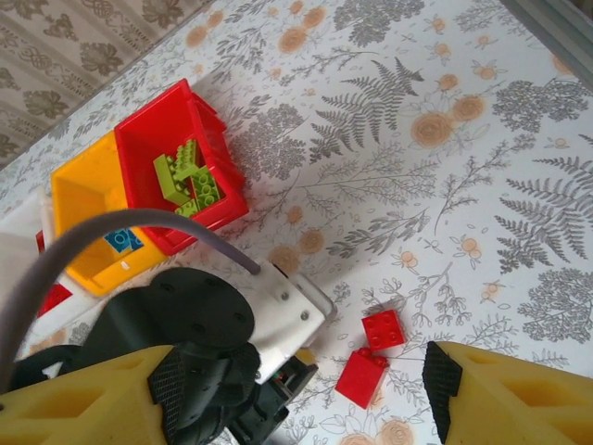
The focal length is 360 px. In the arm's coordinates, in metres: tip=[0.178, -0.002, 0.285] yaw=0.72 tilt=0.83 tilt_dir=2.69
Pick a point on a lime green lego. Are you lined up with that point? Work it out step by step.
Lime green lego: at (176, 192)
Going straight down, the gripper lands at: (419, 343)
Gap right in the picture ≈ -0.271 m
Gap up in the picture ≈ 0.186 m
Picture right, in the arm's axes = (cos(yaw), sin(yaw)) = (cos(0.72), sin(0.72)) = (0.752, 0.659)
Picture up, in the arm's axes = (-sin(yaw), cos(yaw)) = (-0.659, 0.752)
Move = gap right × picture right + gap up × picture up = -0.271 × (0.752, 0.659) + 0.186 × (-0.659, 0.752) = (-0.326, -0.039) m
Target = tip + move = (0.178, -0.002) + (-0.326, -0.039) = (-0.148, -0.041) m
Distance to move = √((-0.326)² + (-0.039)²) = 0.328 m
Lined up (within 0.02 m)? 0.328 ≥ 0.02, so no
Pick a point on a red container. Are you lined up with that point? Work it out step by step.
Red container: at (178, 116)
Going straight down, the gripper lands at: (419, 343)
Gap right in the picture ≈ -0.265 m
Gap up in the picture ≈ 0.287 m
Picture right, in the arm's axes = (cos(yaw), sin(yaw)) = (cos(0.72), sin(0.72)) = (0.752, 0.659)
Picture up, in the arm's axes = (-sin(yaw), cos(yaw)) = (-0.659, 0.752)
Move = gap right × picture right + gap up × picture up = -0.265 × (0.752, 0.659) + 0.287 × (-0.659, 0.752) = (-0.388, 0.041) m
Target = tip + move = (0.178, -0.002) + (-0.388, 0.041) = (-0.210, 0.039) m
Distance to move = √((-0.388)² + 0.041²) = 0.390 m
Lined up (within 0.02 m)? 0.390 ≥ 0.02, so no
